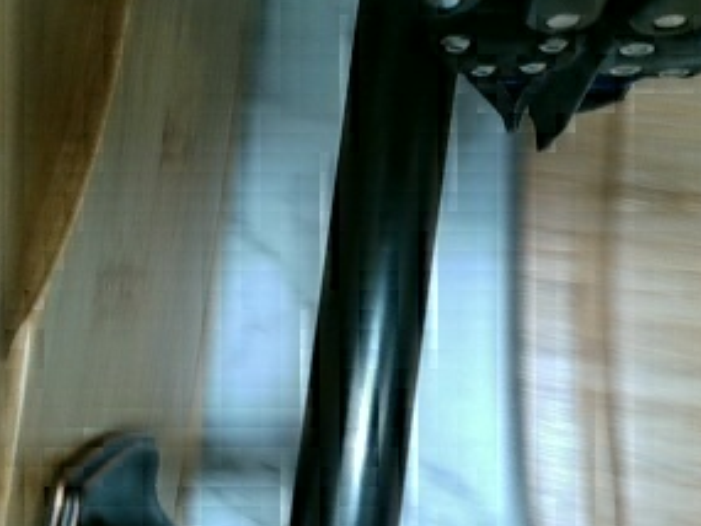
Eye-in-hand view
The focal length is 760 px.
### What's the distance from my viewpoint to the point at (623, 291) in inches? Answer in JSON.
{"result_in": 8.4}

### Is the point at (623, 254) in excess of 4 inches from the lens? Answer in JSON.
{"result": true}

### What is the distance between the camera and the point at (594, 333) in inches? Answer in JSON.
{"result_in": 8.4}

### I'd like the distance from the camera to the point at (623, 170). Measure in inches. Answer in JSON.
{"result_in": 8.4}

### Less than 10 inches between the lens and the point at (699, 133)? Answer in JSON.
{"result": true}

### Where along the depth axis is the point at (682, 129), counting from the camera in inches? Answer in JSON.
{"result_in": 8.3}

